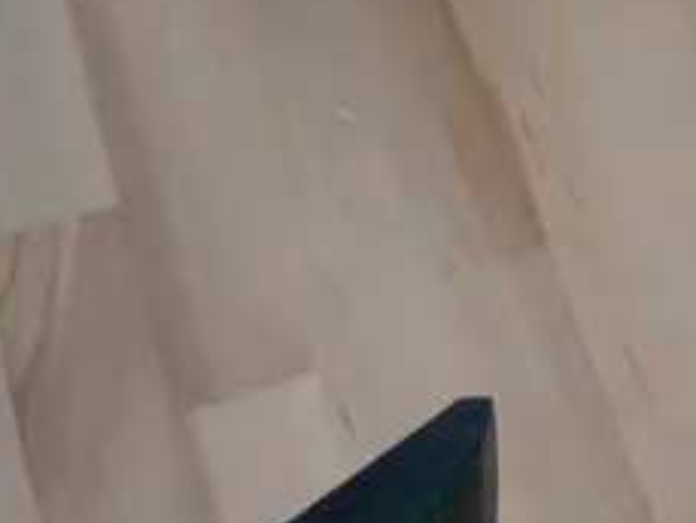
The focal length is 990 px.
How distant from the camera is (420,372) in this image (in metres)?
0.346

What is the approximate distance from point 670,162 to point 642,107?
1.01 inches

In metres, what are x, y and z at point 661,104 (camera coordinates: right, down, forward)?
(0.125, -0.063, 0.380)

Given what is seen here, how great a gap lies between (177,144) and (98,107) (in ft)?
0.104

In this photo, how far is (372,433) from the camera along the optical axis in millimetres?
339

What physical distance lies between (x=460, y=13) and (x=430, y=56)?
2.4cm

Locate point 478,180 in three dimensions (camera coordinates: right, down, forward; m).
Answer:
(0.050, -0.030, 0.371)

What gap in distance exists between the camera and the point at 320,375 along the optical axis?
1.139 feet

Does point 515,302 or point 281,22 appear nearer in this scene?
point 515,302

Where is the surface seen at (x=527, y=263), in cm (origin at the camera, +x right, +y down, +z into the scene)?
(6.6, 0.1, 35.8)

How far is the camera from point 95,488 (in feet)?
1.107

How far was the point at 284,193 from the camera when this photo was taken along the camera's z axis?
37.2 centimetres

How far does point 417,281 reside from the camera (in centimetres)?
35.8

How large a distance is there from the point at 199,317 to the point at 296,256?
3.8 centimetres

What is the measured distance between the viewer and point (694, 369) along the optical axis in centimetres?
34.1

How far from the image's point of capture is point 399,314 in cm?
35.3

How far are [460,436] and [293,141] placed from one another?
0.965ft

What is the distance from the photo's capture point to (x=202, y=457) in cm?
33.9

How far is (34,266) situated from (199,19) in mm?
111

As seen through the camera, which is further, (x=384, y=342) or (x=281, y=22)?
(x=281, y=22)
